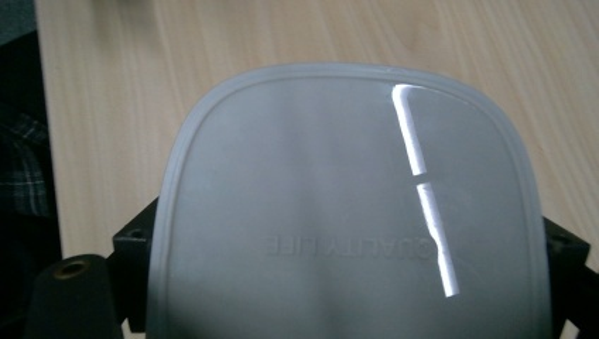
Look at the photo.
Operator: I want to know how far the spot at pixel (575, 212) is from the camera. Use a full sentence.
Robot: Measured from the camera, the spot at pixel (575, 212) is 17.8 cm away.
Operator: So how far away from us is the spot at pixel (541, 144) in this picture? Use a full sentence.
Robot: From the viewpoint of this photo, the spot at pixel (541, 144) is 18.7 cm away.
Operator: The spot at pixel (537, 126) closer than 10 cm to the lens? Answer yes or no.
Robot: No
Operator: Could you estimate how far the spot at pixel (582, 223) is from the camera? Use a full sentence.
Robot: The range from the camera to the spot at pixel (582, 223) is 17.7 cm.
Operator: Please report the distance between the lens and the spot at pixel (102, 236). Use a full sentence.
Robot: The camera is separated from the spot at pixel (102, 236) by 17.6 cm.
